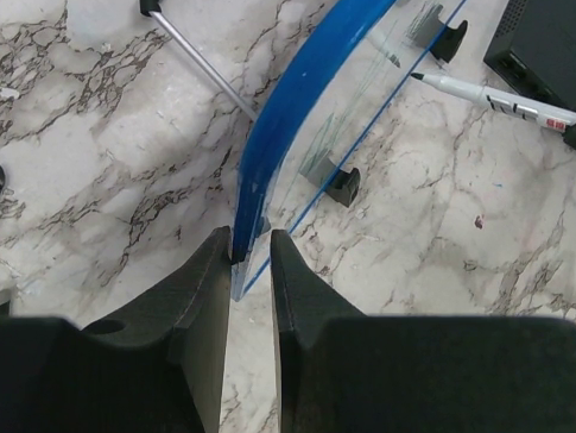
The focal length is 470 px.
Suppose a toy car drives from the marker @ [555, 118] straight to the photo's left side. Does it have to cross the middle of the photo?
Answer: Yes.
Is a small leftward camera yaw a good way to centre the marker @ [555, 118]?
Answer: No.
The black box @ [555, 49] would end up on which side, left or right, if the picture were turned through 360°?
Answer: Right.
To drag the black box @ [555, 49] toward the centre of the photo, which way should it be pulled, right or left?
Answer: Left.
